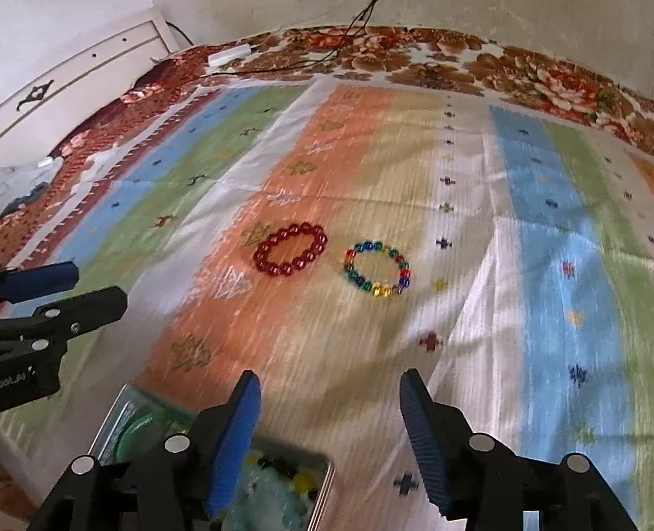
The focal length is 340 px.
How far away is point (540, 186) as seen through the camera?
1.276 ft

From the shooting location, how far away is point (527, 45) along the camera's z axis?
70.5 centimetres

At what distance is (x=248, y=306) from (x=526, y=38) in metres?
1.040

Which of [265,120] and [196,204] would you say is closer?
[196,204]

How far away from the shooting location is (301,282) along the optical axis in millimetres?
312

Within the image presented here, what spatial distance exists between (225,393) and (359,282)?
0.151 metres

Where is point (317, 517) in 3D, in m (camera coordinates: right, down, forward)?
(-0.005, 0.114, 0.123)

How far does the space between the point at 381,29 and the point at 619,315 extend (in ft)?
3.214

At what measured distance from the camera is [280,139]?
1.687 ft

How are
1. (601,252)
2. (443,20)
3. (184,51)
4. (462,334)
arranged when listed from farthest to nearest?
1. (184,51)
2. (443,20)
3. (601,252)
4. (462,334)

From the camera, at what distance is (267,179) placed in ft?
1.435

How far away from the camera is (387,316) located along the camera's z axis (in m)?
0.278

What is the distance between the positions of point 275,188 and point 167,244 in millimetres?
151

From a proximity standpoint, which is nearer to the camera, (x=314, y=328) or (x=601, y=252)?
(x=314, y=328)

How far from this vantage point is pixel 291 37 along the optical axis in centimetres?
91.1

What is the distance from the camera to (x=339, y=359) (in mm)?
255

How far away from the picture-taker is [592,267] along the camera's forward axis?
0.951 feet

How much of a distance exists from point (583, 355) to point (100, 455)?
381mm

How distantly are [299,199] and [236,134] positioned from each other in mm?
247

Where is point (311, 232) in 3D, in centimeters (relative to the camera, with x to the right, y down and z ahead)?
(-1.6, -3.4, 35.5)

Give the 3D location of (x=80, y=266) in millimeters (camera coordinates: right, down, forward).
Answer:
(-323, -7, 358)

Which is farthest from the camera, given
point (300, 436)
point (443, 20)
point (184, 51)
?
point (184, 51)

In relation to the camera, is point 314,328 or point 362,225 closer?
point 314,328
